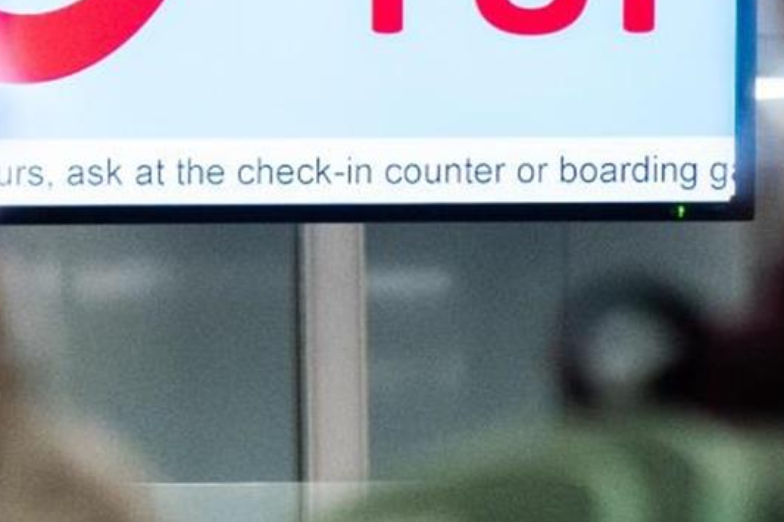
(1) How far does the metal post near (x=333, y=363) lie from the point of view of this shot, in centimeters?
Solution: 268.5 centimeters
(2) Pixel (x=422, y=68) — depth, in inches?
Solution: 97.3 inches
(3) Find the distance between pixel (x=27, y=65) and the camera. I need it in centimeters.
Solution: 230.6 centimeters
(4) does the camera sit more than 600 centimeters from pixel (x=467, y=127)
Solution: no
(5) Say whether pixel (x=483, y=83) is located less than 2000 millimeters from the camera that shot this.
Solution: no
